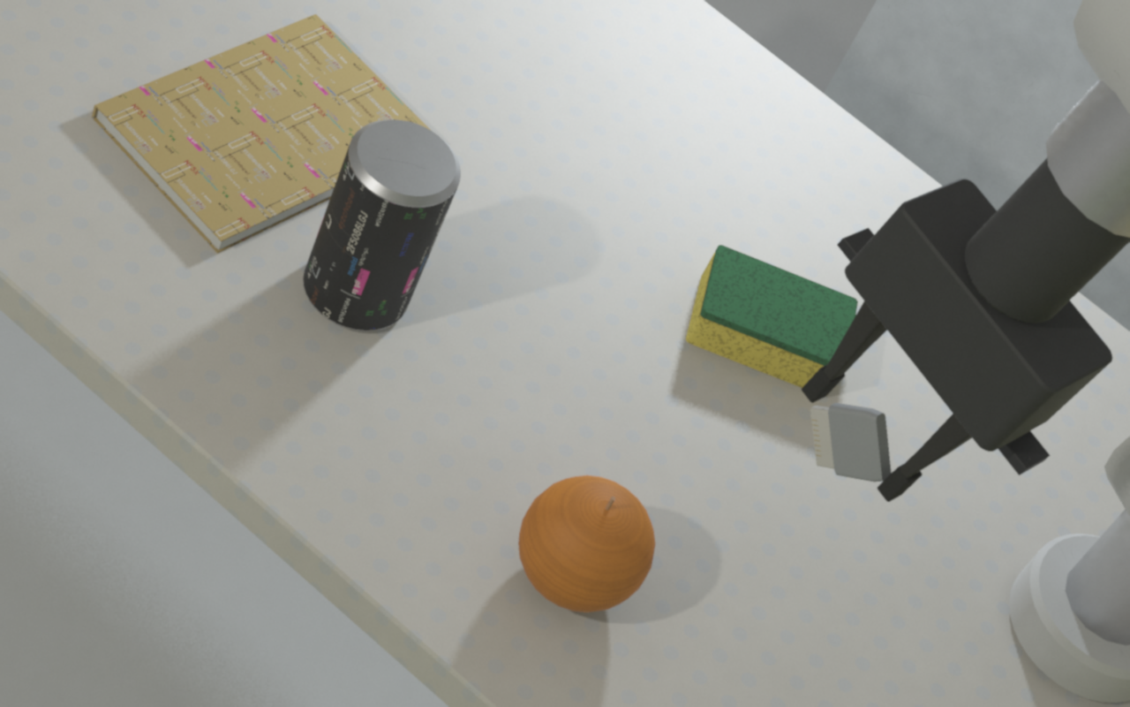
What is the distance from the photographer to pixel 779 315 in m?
1.42

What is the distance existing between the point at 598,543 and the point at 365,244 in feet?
0.72

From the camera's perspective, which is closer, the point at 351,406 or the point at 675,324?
the point at 351,406

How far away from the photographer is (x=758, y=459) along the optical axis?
1386 millimetres

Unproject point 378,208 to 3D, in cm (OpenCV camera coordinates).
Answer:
(-10.5, -8.2, 126.3)

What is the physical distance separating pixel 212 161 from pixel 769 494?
0.40 m

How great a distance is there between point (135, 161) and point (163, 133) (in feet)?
0.08

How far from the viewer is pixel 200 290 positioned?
132.8cm

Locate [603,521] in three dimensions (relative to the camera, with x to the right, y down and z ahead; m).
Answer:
(0.021, 0.092, 1.226)

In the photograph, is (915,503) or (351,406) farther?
(915,503)

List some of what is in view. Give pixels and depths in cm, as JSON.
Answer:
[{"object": "plug", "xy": [851, 441], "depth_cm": 104.5}, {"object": "sponge", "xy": [767, 316], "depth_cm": 141.7}]

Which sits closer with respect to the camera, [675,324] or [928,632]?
[928,632]

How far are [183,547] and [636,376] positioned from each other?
88.5 centimetres

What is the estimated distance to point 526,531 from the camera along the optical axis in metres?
1.24

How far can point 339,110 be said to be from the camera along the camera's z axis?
1.44 metres

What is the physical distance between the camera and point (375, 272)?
1.30 meters

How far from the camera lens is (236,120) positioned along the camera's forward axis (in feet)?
4.61

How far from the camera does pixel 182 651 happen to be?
6.856 feet
